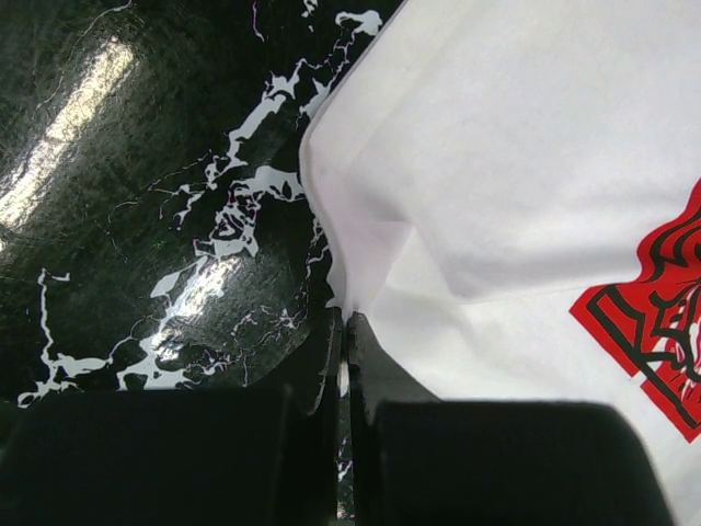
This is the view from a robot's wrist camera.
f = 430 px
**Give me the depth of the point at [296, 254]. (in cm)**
Roughly 20.7 centimetres.

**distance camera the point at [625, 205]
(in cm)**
Roughly 26.0 centimetres.

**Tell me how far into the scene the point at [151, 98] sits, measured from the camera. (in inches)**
Roughly 6.5 inches.

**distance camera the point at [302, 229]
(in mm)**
Roughly 203 millimetres.

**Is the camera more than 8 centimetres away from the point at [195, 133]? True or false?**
True.

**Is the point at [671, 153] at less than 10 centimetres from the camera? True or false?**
False.

